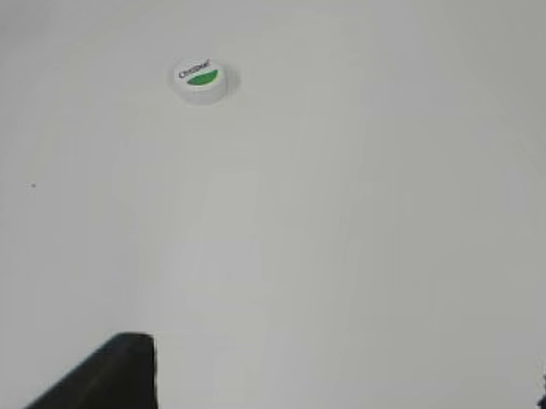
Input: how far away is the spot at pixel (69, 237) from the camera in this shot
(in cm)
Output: About 43.0 cm from the camera.
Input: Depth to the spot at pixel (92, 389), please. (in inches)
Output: Somewhere near 3.9 in.
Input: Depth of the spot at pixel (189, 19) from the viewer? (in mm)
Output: The camera is 535 mm from the spot at pixel (189, 19).
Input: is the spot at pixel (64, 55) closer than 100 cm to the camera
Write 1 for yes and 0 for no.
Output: 1
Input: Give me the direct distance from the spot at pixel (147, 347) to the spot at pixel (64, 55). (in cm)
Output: Approximately 43.1 cm.
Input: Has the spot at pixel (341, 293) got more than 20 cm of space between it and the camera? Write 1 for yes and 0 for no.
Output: 1
